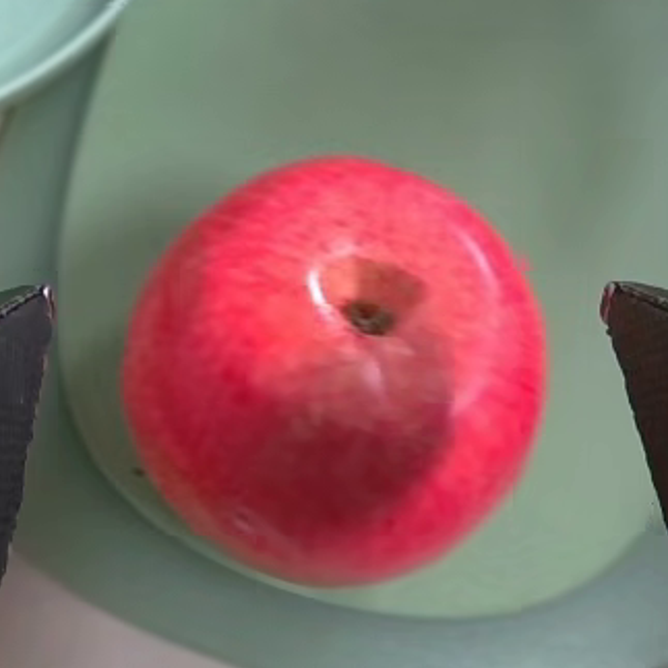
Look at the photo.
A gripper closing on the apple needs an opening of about 0.072 metres.
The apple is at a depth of 0.123 metres.
